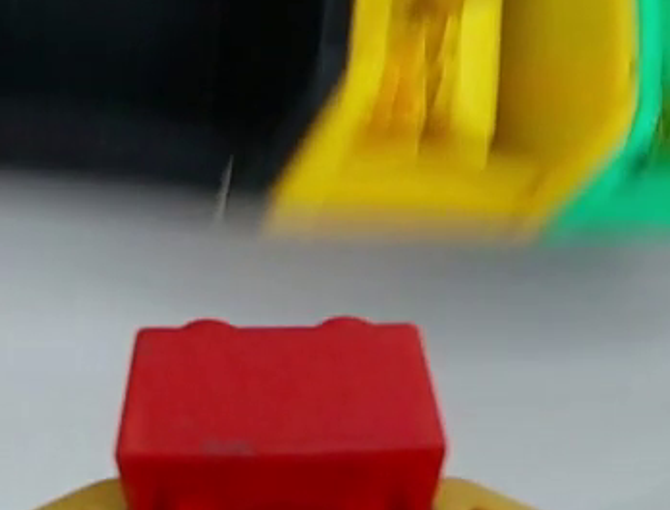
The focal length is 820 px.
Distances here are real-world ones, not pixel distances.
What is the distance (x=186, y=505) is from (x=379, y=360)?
2.4cm

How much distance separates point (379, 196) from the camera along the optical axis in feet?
0.874

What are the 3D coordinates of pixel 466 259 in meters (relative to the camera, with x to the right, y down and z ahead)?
(0.057, 0.003, 0.352)

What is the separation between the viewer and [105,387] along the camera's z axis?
271mm

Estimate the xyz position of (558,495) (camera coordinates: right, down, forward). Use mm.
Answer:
(121, 131, 408)

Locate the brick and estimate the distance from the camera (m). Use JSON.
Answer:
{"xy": [279, 439], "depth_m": 0.072}

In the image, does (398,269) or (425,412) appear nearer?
(425,412)

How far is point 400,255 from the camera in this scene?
332 millimetres

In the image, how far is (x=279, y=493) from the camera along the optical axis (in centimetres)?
7.3

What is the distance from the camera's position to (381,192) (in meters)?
0.266

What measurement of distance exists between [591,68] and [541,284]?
128 millimetres

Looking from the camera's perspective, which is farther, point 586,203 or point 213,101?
point 586,203

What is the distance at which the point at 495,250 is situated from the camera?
0.362 meters

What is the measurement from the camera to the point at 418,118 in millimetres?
286

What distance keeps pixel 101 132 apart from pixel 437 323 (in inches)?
7.13

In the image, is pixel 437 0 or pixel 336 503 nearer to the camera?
pixel 336 503

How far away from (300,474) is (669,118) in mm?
343

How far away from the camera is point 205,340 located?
0.083 m
